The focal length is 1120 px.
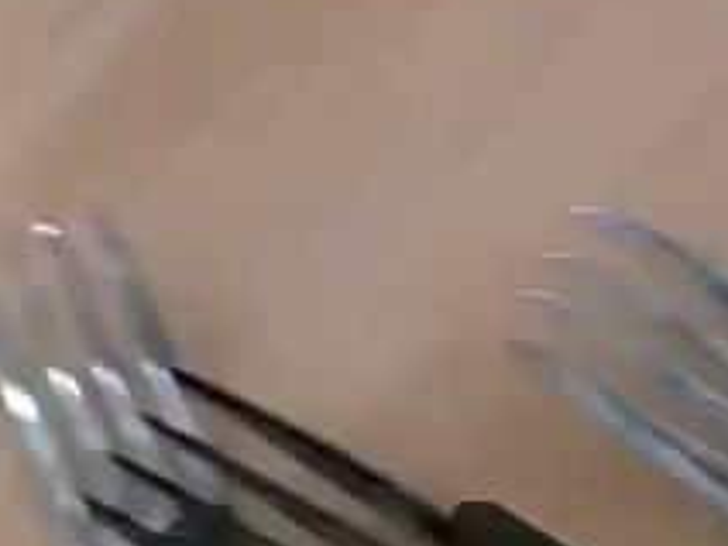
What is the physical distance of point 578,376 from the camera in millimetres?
142

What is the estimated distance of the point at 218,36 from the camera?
0.16 meters

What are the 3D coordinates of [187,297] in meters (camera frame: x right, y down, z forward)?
(-0.025, 0.003, 0.151)

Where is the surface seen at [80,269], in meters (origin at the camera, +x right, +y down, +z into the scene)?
(-0.040, 0.000, 0.154)

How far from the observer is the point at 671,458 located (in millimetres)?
138

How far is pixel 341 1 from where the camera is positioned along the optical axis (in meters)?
0.16

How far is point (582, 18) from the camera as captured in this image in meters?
0.15

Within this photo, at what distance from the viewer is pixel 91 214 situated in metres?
0.16

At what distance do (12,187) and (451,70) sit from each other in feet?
0.21

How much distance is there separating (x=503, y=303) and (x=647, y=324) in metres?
0.02

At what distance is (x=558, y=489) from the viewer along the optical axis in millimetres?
139

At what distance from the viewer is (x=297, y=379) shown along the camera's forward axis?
5.77 inches

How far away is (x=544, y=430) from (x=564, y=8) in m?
0.06

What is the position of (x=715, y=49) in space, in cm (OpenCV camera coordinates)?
(4.3, -2.8, 14.9)

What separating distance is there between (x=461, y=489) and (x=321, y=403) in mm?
21

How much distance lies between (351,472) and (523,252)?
36 millimetres

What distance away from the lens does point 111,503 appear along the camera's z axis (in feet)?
0.48

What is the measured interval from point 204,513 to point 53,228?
4.6cm
